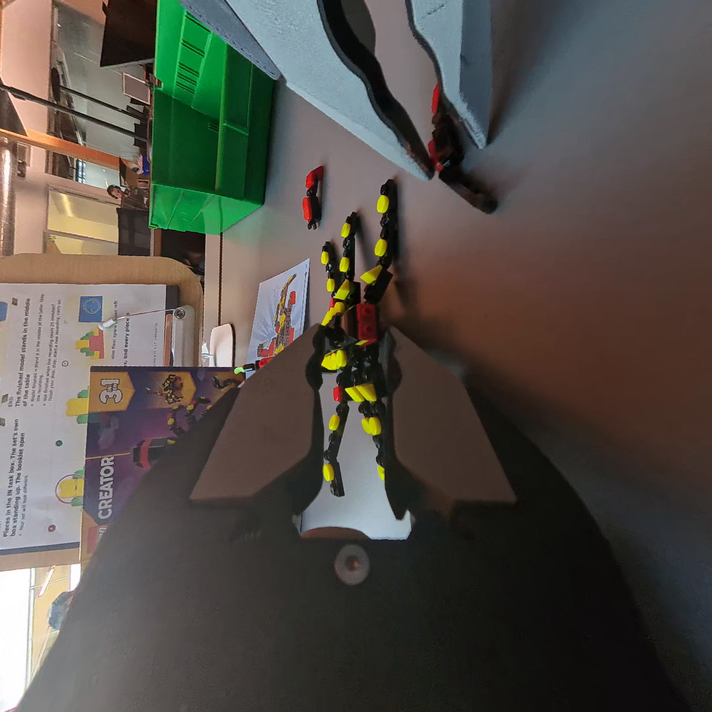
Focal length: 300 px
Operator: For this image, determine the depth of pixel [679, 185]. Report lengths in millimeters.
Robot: approximately 72 mm
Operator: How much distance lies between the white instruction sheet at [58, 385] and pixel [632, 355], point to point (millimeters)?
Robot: approximately 476 mm
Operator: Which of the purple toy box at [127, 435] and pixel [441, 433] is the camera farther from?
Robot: the purple toy box at [127, 435]
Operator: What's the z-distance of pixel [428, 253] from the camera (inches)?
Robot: approximately 5.4 in
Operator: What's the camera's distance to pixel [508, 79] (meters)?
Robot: approximately 0.108 m
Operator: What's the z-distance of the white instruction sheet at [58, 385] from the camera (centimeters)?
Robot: approximately 33.1 cm
